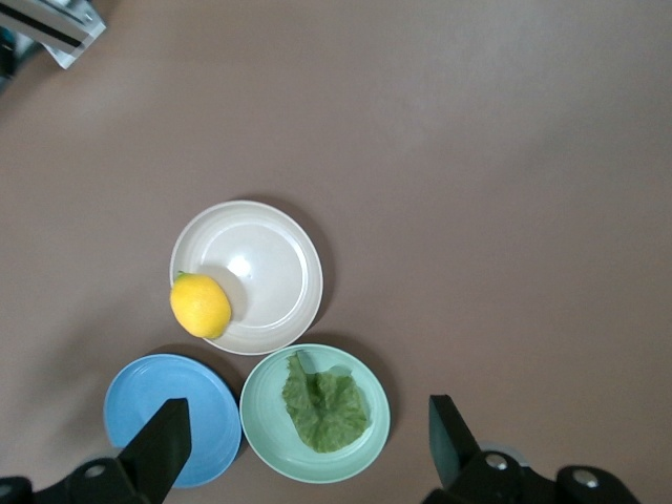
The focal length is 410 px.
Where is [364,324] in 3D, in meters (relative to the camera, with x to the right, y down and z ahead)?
(0.034, 0.092, 0.526)

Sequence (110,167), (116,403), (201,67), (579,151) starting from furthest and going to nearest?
1. (116,403)
2. (110,167)
3. (201,67)
4. (579,151)

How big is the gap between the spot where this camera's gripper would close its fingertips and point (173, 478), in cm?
5.5

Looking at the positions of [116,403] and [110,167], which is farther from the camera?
[116,403]

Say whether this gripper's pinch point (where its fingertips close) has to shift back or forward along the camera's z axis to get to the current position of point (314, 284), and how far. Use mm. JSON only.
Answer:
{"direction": "forward", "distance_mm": 344}

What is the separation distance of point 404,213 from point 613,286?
262 mm

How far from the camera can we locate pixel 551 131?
46.1cm

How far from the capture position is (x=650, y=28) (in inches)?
17.04

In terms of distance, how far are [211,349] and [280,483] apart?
8.60 inches

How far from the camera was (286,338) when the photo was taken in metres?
0.52

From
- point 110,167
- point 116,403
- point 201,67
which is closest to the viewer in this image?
point 201,67

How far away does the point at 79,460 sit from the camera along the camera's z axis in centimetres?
61.5

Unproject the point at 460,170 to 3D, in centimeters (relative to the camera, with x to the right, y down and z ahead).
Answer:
(14.4, -9.8, 48.0)

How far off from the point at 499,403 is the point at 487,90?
385 millimetres

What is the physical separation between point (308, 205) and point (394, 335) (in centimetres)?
19.9

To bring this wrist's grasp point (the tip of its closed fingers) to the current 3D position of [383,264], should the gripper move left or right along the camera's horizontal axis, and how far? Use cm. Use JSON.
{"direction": "right", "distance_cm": 6.7}

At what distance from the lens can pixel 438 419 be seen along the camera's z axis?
133 mm

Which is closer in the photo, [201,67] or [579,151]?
[579,151]

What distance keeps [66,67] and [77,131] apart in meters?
0.08

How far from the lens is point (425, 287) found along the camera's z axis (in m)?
0.51

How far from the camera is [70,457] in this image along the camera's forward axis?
0.62 metres

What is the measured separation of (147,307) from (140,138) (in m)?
0.23

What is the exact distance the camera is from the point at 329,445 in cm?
53.6

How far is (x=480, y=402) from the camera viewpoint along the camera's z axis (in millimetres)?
522

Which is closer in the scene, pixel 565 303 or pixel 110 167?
pixel 565 303

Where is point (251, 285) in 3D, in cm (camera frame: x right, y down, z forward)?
(-11.3, 4.1, 52.8)

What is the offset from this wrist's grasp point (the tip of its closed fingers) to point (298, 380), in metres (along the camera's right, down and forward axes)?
(-0.041, 0.105, 0.363)
